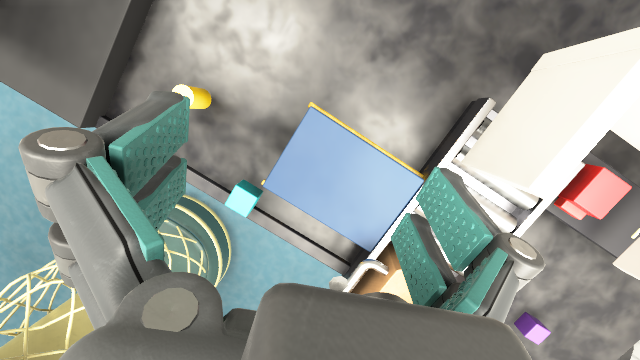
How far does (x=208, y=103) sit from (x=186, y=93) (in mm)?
45

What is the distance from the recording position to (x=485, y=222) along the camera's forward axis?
0.337ft

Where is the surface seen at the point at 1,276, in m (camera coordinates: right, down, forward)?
(-1.731, 0.525, 1.504)

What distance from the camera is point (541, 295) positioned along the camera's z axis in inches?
17.00

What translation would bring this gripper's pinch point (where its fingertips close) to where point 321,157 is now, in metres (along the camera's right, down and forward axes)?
(0.008, -0.028, 0.210)

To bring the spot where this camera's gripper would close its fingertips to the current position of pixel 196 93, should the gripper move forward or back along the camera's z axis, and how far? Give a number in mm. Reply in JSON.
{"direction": "forward", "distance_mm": 207}

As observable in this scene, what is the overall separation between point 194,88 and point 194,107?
2.3 cm

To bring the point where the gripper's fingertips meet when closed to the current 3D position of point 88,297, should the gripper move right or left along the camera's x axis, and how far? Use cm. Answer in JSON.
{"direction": "left", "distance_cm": 5.7}

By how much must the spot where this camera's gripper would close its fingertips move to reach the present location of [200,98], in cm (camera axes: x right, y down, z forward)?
(-14.6, -10.3, 21.7)

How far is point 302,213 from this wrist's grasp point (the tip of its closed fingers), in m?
0.287

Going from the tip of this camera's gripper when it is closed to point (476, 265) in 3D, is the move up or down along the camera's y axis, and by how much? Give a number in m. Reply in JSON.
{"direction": "down", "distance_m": 0.031}

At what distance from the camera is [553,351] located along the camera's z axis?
1.491ft

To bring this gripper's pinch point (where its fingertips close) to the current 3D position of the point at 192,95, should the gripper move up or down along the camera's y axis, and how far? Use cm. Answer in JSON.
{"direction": "up", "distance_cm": 10.2}

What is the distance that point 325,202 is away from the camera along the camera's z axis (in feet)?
1.179

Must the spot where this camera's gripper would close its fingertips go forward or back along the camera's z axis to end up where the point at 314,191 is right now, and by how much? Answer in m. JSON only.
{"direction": "forward", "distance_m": 0.221}

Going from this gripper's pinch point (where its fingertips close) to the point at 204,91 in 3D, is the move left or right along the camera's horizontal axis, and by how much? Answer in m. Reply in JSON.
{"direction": "left", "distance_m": 0.148}

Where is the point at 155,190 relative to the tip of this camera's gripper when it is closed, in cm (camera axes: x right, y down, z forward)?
(-5.7, 0.4, -2.9)

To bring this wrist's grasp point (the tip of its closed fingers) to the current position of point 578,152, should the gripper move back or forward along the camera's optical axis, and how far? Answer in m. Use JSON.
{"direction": "forward", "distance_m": 0.069}

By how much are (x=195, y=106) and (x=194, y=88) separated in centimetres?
2.2

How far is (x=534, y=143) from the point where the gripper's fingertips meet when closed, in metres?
0.216
